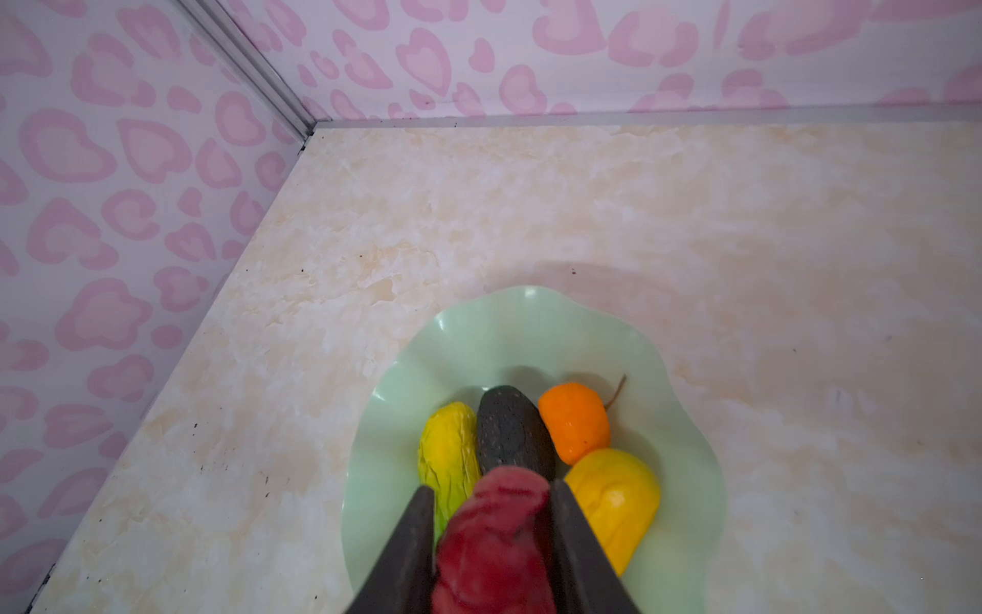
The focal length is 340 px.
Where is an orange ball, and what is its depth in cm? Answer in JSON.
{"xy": [571, 406], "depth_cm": 21.7}
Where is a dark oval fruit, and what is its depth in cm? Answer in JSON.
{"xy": [513, 436], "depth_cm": 22.0}
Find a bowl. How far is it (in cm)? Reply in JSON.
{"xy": [519, 337], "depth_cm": 25.8}
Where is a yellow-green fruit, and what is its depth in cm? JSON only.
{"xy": [611, 482], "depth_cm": 18.5}
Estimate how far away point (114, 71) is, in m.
0.41
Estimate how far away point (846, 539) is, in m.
0.19
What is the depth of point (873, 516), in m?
0.19
